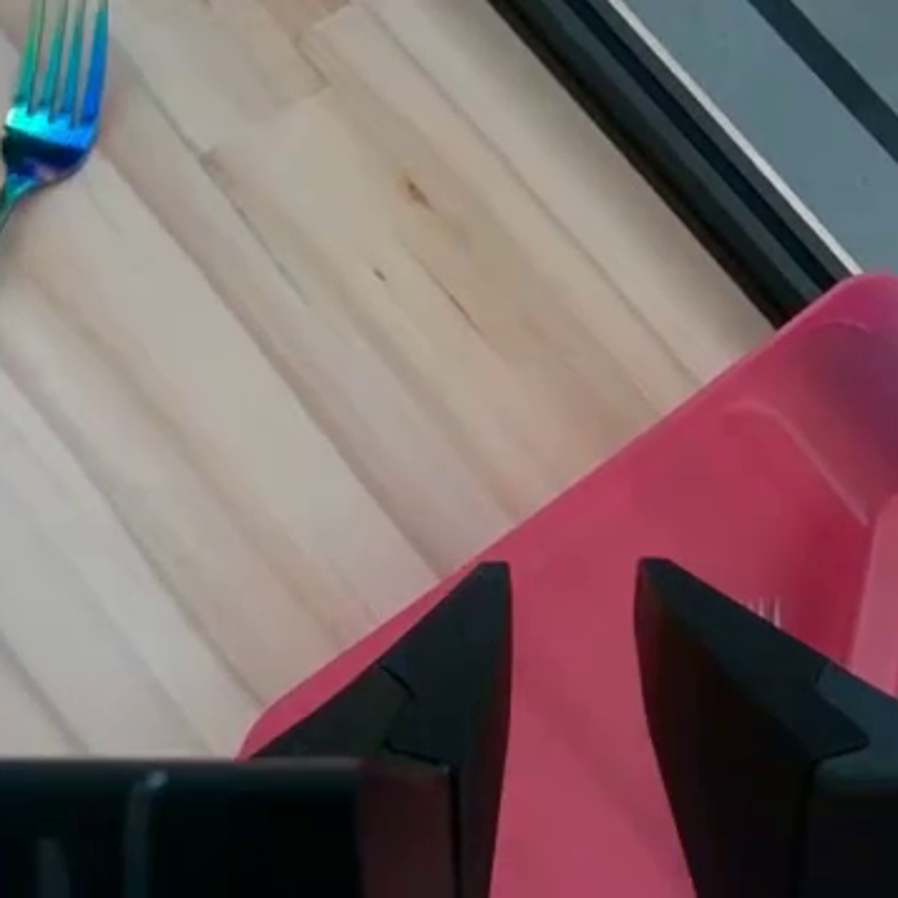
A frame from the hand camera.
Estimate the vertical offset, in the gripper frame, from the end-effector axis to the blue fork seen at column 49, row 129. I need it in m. 0.060 meters up
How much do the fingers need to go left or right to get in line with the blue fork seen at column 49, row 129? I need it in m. 0.137 meters to the left
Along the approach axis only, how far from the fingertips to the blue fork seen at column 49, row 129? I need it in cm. About 14.5 centimeters
